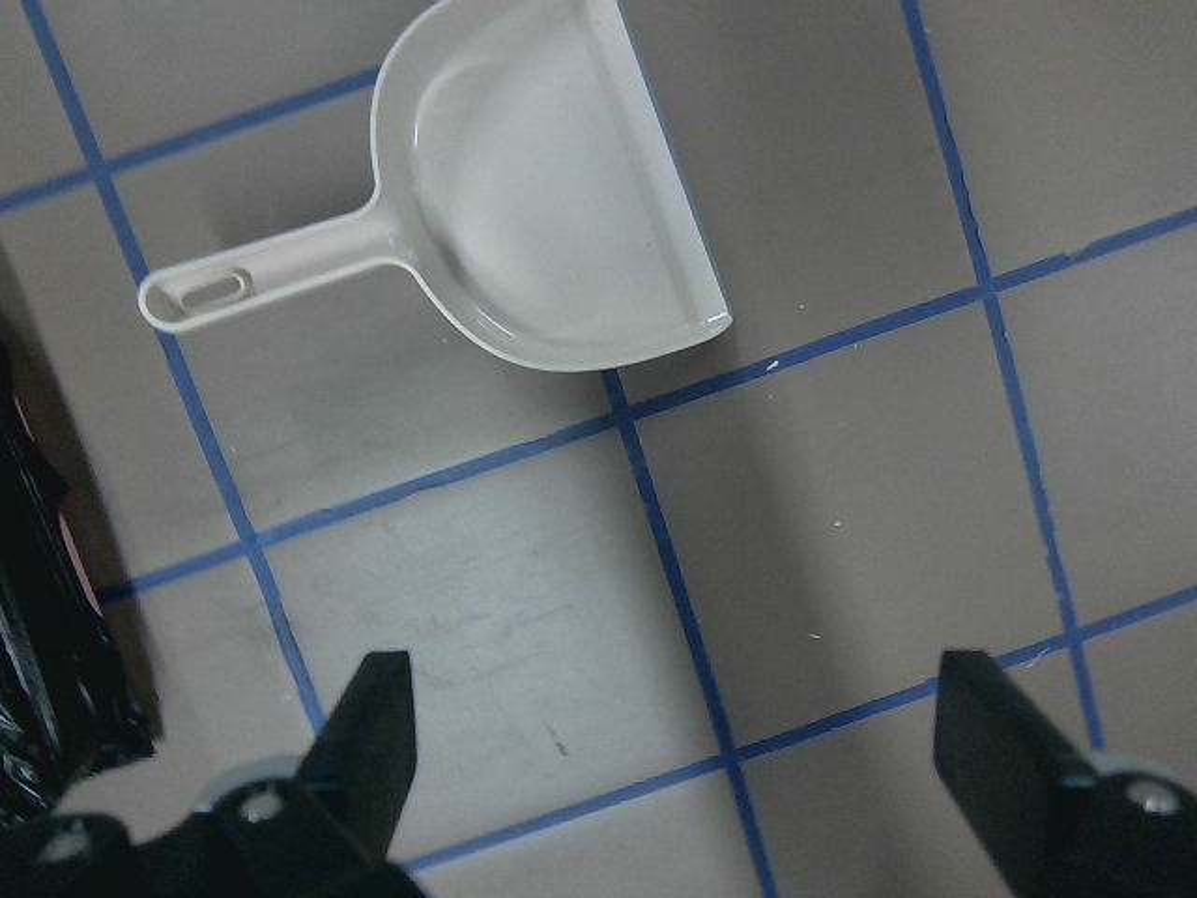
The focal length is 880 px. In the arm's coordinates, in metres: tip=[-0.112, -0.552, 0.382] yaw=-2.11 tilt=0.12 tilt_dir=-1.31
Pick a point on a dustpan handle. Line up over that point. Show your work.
Dustpan handle: pixel (184, 298)
Spot straight below the gripper: (593, 437)
Error right in the picture ≈ -0.202 m
Error up in the picture ≈ 0.082 m
Picture right, in the arm's axes = (cos(yaw), sin(yaw)) = (cos(-2.11), sin(-2.11)) = (-0.513, -0.858)
Picture up, in the arm's axes = (-sin(yaw), cos(yaw)) = (0.858, -0.513)
Move = error right × picture right + error up × picture up = -0.202 × (-0.513, -0.858) + 0.082 × (0.858, -0.513) = (0.174, 0.131) m
Goal = tip + move = (-0.112, -0.552) + (0.174, 0.131) = (0.062, -0.421) m
Distance to move = √(0.174² + 0.131²) = 0.218 m
Lined up to begin with (within 0.02 m)? 0.218 ≥ 0.02, so no
